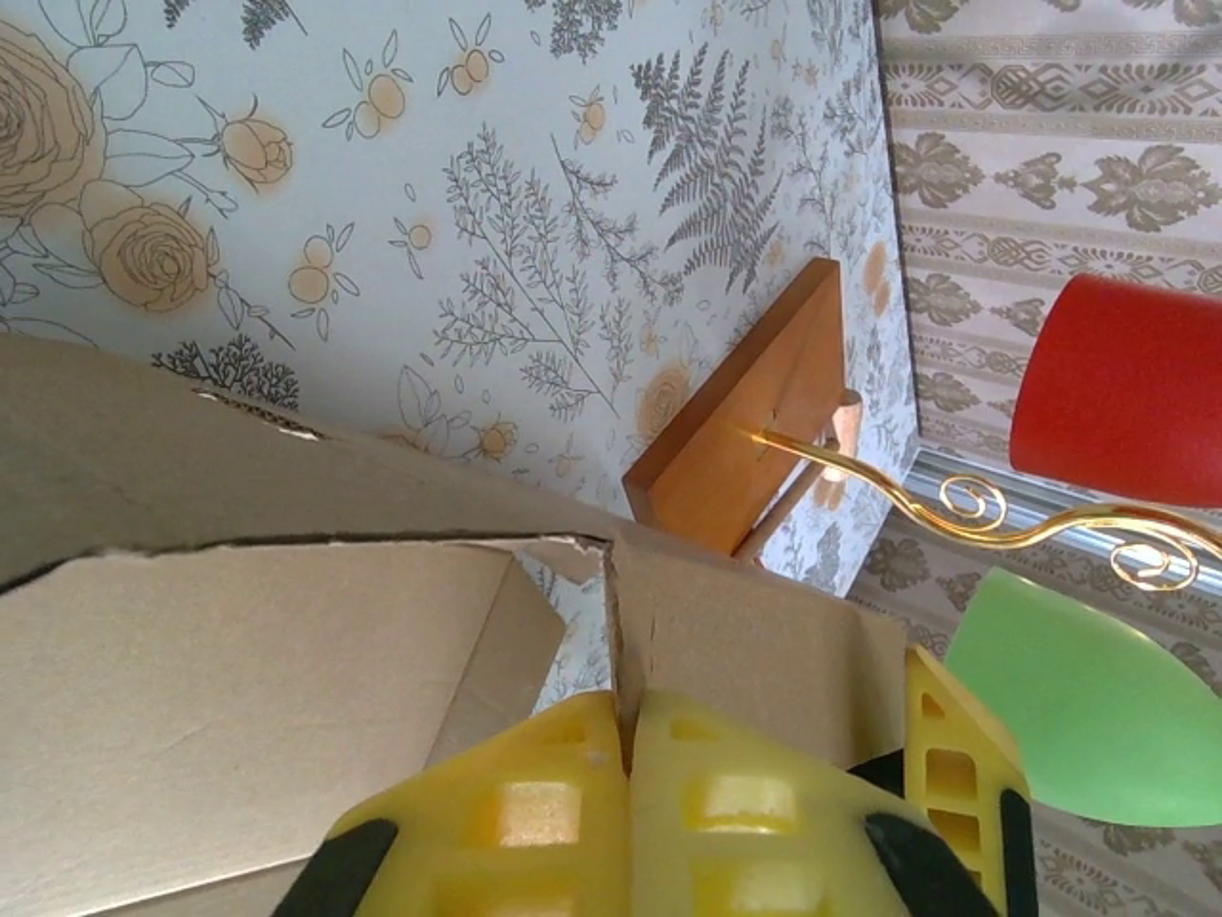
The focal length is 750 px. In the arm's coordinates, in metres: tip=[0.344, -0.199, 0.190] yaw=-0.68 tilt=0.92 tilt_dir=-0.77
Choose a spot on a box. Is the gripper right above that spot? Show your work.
Box: at (231, 669)
Where the gripper would land: (81, 400)
Error right in the image ≈ 0.007 m
Error up in the image ≈ -0.093 m
Image right, in the arm's axes = (cos(yaw), sin(yaw)) = (cos(-0.68), sin(-0.68)) = (0.778, -0.629)
Image up, in the arm's axes = (-sin(yaw), cos(yaw)) = (0.629, 0.778)
Move = error right * image right + error up * image up = 0.007 * (0.778, -0.629) + (-0.093) * (0.629, 0.778) = (-0.053, -0.077) m
New position = tip + move = (0.344, -0.199) + (-0.053, -0.077) = (0.291, -0.276) m
Distance to move = sqrt((-0.053)^2 + (-0.077)^2) = 0.093 m
Lined up (within 0.02 m)? 0.093 >= 0.02, so no
